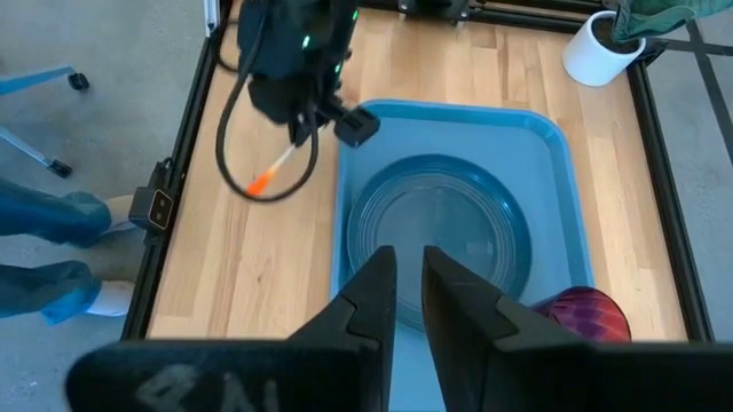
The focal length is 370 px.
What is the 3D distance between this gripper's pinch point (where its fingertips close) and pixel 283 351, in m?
0.076

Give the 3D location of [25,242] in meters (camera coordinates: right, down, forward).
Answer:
(-1.123, 0.121, 1.222)

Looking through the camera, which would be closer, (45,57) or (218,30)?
(218,30)

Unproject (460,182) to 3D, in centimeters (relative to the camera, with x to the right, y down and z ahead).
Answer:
(14.4, -3.4, 54.5)

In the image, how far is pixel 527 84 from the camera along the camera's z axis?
63.8 centimetres

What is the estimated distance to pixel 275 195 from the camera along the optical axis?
1.726 ft

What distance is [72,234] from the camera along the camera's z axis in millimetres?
1112

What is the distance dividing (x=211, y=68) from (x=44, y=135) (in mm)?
1208

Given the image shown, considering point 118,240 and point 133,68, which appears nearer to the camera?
point 118,240

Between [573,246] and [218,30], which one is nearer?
[573,246]

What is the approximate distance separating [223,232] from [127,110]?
1239 mm

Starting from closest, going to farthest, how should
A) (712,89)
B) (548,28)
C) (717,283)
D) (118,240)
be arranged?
(548,28) → (118,240) → (717,283) → (712,89)

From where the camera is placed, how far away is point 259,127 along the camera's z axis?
0.564m

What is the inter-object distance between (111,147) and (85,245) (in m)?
0.387

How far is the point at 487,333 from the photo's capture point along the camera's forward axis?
0.062m

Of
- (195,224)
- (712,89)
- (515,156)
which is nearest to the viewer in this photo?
(195,224)

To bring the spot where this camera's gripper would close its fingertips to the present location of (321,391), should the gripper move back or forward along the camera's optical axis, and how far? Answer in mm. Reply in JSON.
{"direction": "back", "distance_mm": 73}

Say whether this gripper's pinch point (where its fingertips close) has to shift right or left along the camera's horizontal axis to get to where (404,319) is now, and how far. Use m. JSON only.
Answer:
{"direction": "right", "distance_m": 0.041}

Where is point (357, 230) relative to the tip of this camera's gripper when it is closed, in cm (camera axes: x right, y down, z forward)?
(-1.7, 1.5, 39.3)

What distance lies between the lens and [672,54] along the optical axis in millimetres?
1868

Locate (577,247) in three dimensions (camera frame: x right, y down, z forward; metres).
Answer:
(0.300, 0.059, 0.515)

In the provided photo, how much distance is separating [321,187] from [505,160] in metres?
0.287

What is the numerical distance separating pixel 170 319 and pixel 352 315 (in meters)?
0.468

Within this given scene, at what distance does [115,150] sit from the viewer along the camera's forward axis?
1.360 meters

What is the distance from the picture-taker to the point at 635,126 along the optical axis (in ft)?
2.043

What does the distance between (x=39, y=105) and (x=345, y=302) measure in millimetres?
1853

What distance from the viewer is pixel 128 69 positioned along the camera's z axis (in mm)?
1491
